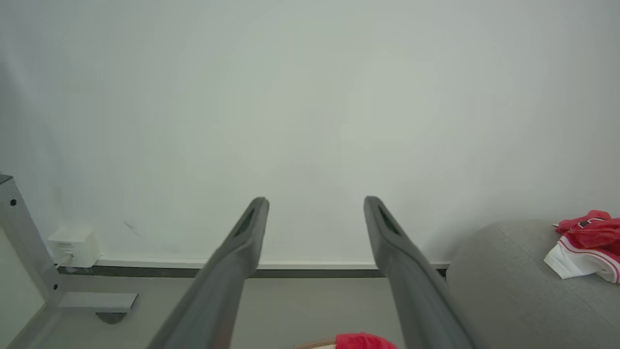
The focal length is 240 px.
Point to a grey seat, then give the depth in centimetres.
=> (504,286), 50.6 centimetres
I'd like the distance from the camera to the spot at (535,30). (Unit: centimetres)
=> 49.8 centimetres.
